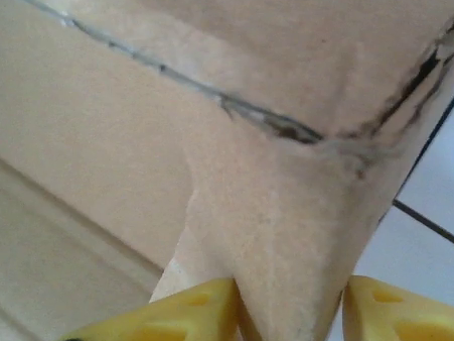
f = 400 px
Question: The distance from the gripper fingertips to the paper box at [262, 58] is what? Reply in plain English.
Answer: Right now, the paper box at [262, 58] is 57 mm from the gripper tips.

